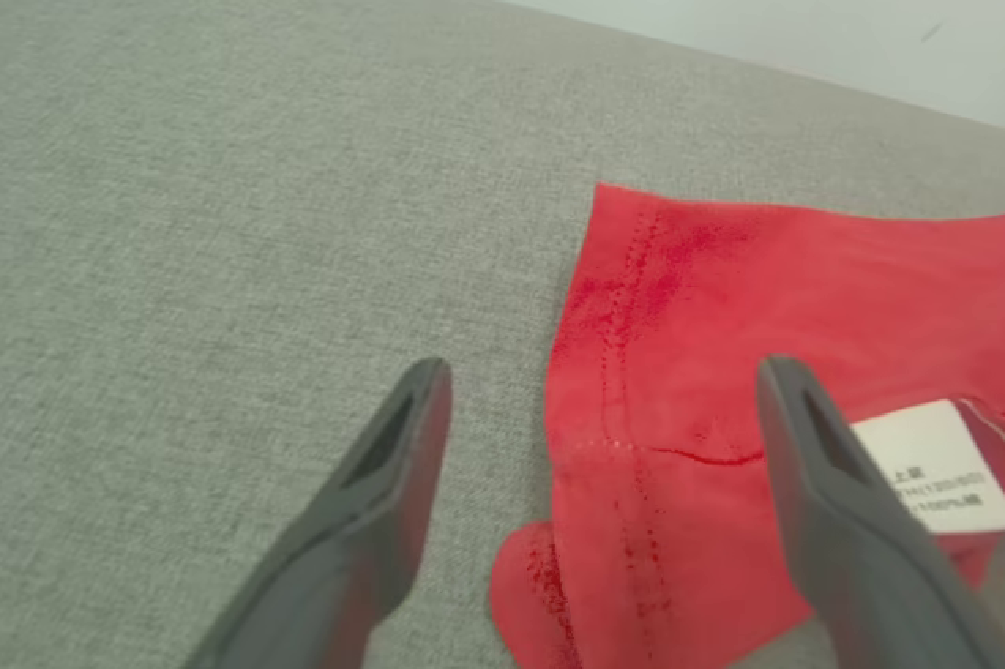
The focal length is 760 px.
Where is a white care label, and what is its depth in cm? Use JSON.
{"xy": [919, 444], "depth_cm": 14.7}
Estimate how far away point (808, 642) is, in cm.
15.6
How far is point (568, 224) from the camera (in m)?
0.23
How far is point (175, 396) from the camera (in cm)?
16.7
